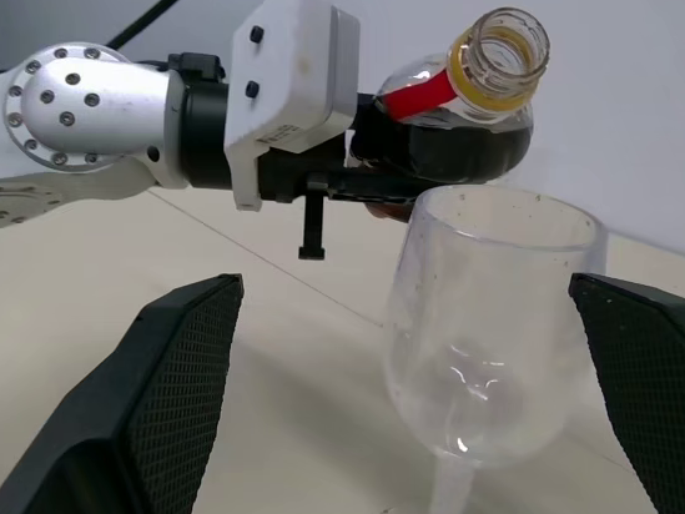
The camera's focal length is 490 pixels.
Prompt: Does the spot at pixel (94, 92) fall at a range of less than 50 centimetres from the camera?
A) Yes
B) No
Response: A

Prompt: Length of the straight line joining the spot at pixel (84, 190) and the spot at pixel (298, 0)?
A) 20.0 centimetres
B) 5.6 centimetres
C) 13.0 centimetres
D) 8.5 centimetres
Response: C

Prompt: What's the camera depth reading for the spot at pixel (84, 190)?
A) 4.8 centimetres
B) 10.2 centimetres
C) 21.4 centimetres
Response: C

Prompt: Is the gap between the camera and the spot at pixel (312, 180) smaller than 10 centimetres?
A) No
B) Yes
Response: A

